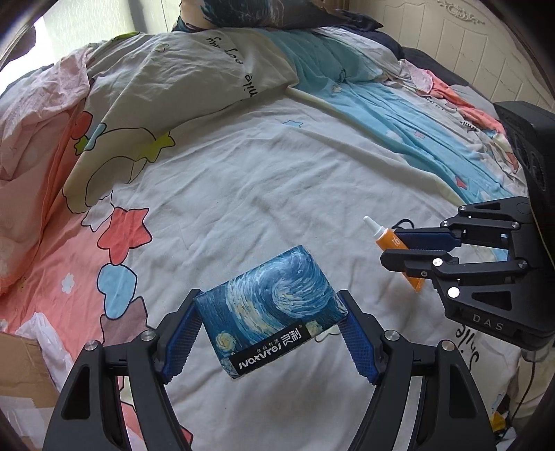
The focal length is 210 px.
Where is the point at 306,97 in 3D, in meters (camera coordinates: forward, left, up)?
(0.313, -0.066, 0.247)

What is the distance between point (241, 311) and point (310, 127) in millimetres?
287

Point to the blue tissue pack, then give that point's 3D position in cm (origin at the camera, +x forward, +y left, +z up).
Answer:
[274,309], at (9.2, -0.2, -3.2)

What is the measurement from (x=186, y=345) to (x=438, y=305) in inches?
8.67

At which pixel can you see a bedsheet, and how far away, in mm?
[264, 180], 230 mm

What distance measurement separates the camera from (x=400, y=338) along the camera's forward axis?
6.8 cm

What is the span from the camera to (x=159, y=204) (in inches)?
8.68

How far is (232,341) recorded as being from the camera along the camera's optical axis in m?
0.09

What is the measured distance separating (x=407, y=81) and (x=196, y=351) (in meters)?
0.78

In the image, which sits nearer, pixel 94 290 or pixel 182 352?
pixel 182 352

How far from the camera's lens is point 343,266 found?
18.3cm

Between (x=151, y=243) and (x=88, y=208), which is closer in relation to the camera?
(x=151, y=243)

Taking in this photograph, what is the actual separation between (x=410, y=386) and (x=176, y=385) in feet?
0.68

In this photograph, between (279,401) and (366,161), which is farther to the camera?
(366,161)

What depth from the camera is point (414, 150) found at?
239 mm

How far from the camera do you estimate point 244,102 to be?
1.005 ft

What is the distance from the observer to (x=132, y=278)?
18.3 cm

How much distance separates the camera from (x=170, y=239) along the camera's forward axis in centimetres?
20.1

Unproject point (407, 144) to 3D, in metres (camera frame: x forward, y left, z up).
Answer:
(0.264, -0.219, 0.149)
